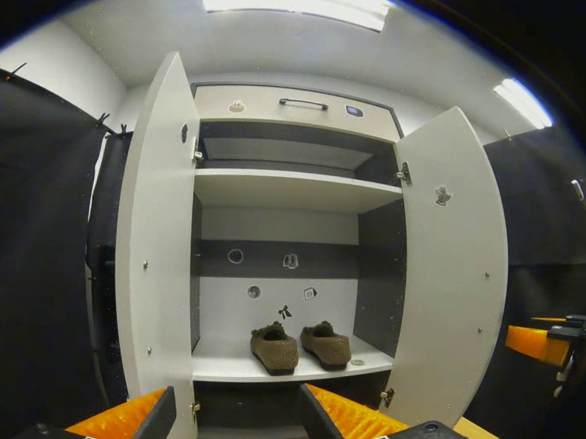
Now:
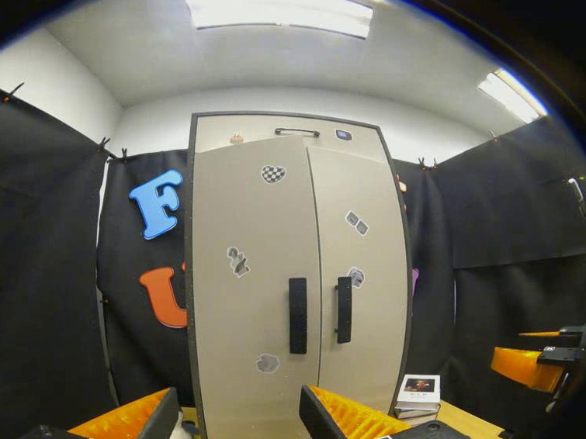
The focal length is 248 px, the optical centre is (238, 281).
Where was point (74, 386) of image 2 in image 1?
[58, 367]
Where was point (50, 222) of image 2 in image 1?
[40, 195]
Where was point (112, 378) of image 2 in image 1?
[98, 360]
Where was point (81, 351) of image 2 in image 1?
[67, 331]
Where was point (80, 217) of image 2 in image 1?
[72, 191]
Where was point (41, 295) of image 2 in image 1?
[27, 270]
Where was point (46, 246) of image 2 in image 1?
[34, 220]
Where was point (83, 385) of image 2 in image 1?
[67, 366]
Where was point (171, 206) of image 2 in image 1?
hidden
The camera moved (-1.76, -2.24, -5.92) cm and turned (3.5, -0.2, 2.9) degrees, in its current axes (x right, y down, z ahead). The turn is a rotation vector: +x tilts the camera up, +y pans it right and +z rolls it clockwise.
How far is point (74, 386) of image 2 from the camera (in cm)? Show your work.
In image 1: (58, 367)
Lens distortion: too large to triangulate
Depth ≈ 79.2 cm
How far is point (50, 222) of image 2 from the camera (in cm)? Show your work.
In image 1: (40, 195)
Lens distortion: too large to triangulate
Depth ≈ 71.1 cm
